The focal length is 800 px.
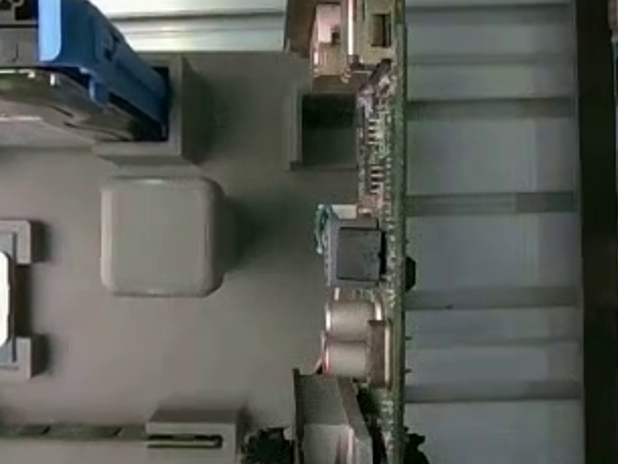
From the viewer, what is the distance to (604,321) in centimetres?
32.1

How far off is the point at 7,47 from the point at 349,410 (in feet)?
0.380

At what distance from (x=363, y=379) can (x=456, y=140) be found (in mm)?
208

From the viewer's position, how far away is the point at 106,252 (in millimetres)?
193

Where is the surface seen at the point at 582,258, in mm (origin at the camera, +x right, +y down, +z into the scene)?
(109, 11, 321)

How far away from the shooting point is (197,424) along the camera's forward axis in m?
0.309

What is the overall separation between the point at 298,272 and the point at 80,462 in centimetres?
12.2

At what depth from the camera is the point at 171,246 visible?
192 millimetres

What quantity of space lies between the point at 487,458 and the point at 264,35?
0.202 meters

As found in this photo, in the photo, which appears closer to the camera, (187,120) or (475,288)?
(187,120)

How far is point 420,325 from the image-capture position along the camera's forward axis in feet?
1.107

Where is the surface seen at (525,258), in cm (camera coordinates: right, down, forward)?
(9.0, 1.1, 33.5)

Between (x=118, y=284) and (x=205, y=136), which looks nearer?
(x=118, y=284)

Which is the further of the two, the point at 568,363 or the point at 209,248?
the point at 568,363

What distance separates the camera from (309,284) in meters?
0.333

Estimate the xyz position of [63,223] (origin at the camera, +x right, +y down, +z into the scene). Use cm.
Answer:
(-10.3, -0.3, 33.2)

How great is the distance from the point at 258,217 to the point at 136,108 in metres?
0.092

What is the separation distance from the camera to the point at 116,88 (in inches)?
8.70

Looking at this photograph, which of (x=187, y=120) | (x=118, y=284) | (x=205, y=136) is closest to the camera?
(x=118, y=284)

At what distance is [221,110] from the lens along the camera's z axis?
33.2 cm

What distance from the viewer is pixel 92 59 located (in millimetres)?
188

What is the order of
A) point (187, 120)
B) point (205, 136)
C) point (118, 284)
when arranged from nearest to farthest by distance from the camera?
point (118, 284), point (187, 120), point (205, 136)

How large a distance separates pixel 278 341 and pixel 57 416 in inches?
3.87
